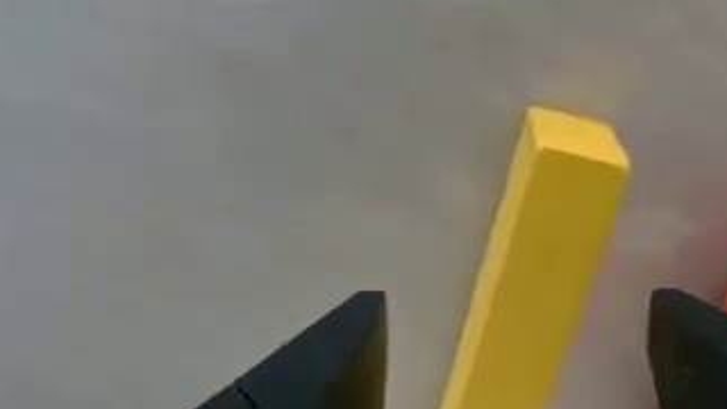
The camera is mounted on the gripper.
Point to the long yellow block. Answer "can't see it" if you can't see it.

column 525, row 319

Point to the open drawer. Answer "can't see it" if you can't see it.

can't see it

